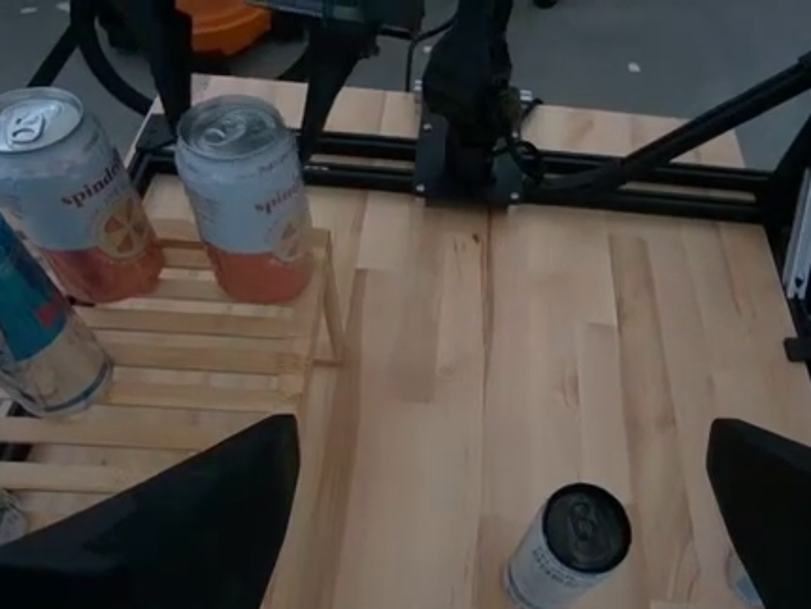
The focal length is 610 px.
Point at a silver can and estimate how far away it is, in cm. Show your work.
Pixel: (570, 553)
Opposite edges: (534, 519), (596, 582)
Apparent size = sqrt((596 - 534)**2 + (582 - 519)**2) = 88 px
Real size ~ 4.9 cm
Distance from the camera = focal length * real size / apparent size = 610 * 4.9 / 88 = 34.0 cm
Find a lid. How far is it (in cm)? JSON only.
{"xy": [27, 119], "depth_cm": 31.2}
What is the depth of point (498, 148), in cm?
69.0
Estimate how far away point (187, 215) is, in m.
0.664
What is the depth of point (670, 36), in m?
2.526
